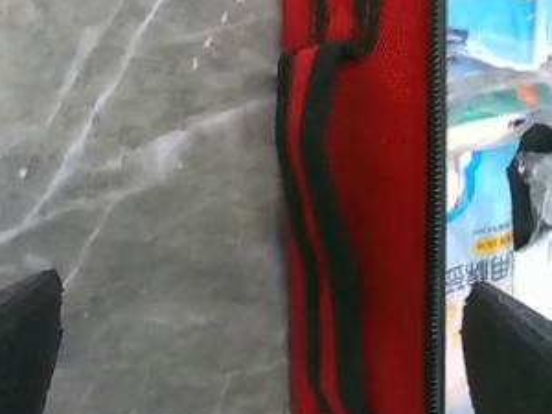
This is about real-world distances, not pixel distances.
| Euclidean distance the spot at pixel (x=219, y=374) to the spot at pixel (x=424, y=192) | 11.7 centimetres |
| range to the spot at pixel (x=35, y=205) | 23.0 centimetres |
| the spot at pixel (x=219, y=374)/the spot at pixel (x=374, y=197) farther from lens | the spot at pixel (x=219, y=374) |
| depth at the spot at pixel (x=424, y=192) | 19.2 centimetres |
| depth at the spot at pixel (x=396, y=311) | 20.4 centimetres |
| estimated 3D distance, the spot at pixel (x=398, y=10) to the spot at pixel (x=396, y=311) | 8.3 centimetres |
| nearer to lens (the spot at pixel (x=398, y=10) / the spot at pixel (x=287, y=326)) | the spot at pixel (x=398, y=10) |
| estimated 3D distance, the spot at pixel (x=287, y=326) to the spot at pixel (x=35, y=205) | 10.5 centimetres |
